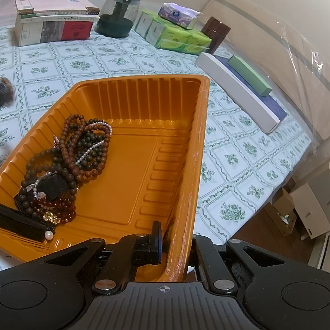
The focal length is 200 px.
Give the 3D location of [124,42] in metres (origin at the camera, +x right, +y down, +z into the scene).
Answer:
(-0.124, -0.378, 0.535)

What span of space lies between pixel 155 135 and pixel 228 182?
0.189 m

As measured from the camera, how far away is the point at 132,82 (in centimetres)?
25.1

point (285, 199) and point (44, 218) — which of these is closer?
point (44, 218)

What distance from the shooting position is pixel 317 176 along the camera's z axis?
3.376 feet

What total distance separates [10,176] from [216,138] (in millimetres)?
386

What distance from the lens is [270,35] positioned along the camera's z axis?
117.6 cm

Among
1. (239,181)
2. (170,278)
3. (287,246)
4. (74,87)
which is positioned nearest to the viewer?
(170,278)

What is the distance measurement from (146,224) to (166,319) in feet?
0.433

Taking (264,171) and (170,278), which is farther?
(264,171)

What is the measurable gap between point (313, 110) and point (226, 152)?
1217 mm

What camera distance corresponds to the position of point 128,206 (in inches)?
7.28

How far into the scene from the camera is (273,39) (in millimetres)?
1173

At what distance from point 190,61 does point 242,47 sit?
108.5cm

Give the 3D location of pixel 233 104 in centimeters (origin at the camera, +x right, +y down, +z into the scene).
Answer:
(21.0, -18.7, 58.2)

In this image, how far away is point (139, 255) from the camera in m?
0.086

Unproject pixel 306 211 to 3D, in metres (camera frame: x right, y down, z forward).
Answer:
(0.970, 0.300, 1.114)

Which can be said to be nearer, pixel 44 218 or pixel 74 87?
pixel 44 218

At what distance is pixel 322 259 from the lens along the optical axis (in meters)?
1.000

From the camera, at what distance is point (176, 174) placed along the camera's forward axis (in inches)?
7.95

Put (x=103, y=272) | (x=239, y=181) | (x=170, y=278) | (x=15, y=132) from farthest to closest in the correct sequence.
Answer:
(x=239, y=181) → (x=15, y=132) → (x=170, y=278) → (x=103, y=272)

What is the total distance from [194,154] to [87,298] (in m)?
0.111

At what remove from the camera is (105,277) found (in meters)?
0.056
